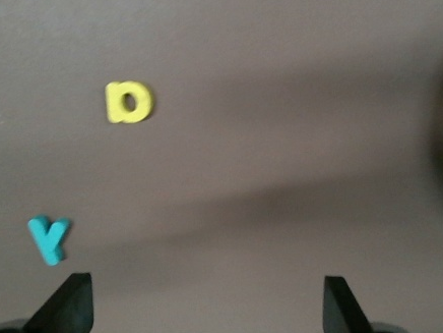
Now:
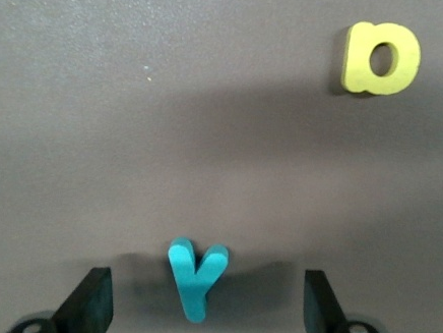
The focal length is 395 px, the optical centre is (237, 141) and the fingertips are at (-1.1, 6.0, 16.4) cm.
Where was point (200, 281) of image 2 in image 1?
[50, 240]
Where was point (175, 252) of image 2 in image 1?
[32, 224]
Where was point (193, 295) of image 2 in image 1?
[47, 249]
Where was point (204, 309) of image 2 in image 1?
[56, 256]
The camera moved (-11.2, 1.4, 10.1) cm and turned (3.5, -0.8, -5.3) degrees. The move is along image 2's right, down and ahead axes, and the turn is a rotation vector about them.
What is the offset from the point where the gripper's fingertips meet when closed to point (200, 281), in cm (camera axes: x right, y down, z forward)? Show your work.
In image 1: (50, 240)
Lens distortion: small
Corrected for the turn = (50, 240) rotated by (-3.5, 0.8, 5.3) degrees = (44, 248)
Shift in x = 44 - 200 = -156 px
Pixels from centre = 44 - 237 = -193 px
Depth = (focal length × move right - pixels from centre × move ahead) / shift = (395 × (-11.2) - (-193) × 10.1) / (-156) = (-4424 - (-1949.3)) / (-156) = -2474.7 / (-156) = 15.9 cm
Right of the camera = (x - centre x) × depth / focal length = (200 - 237) × 15.9 / 395 = -1.5 cm
Down from the camera = (y - centre y) × depth / focal length = (281 - 141) × 15.9 / 395 = 5.6 cm
Offset = (right, down, depth) - fingertips = (-1.5, 5.6, 15.9) - (-1.1, 6.0, 16.4) = (-0.4, -0.4, -0.5) cm
Would closing now pinch that exact spot? yes
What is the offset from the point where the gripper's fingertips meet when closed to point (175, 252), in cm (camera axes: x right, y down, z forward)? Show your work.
In image 1: (32, 224)
Lens distortion: small
Corrected for the turn = (32, 224) rotated by (-3.5, 0.8, 5.3) degrees = (28, 230)
Shift in x = 28 - 175 = -147 px
Pixels from centre = 28 - 237 = -209 px
Depth = (focal length × move right - pixels from centre × move ahead) / shift = (395 × (-11.2) - (-209) × 10.1) / (-147) = (-4424 - (-2110.9)) / (-147) = -2313.1 / (-147) = 15.7 cm
Right of the camera = (x - centre x) × depth / focal length = (175 - 237) × 15.7 / 395 = -2.5 cm
Down from the camera = (y - centre y) × depth / focal length = (252 - 141) × 15.7 / 395 = 4.4 cm
Offset = (right, down, depth) - fingertips = (-2.5, 4.4, 15.7) - (-1.1, 6.0, 16.4) = (-1.4, -1.6, -0.7) cm
Would closing now pinch that exact spot? maybe
